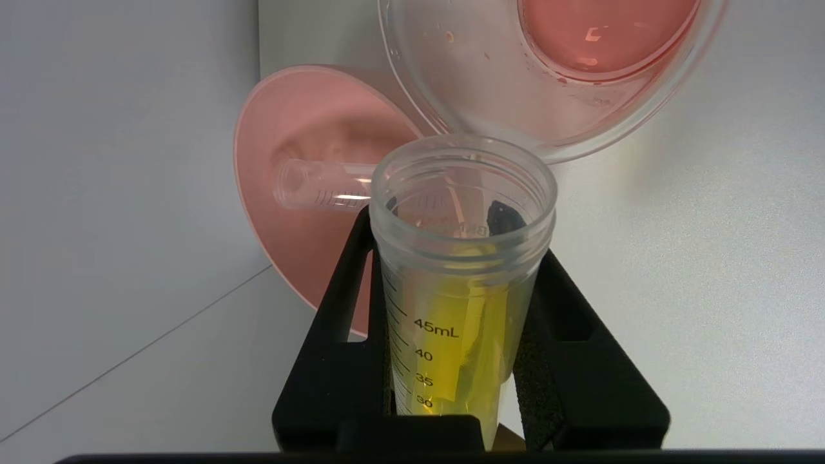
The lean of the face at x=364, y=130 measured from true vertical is 62°.
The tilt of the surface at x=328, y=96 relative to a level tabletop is 69°.
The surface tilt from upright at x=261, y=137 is 18°.
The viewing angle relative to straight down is 44°.
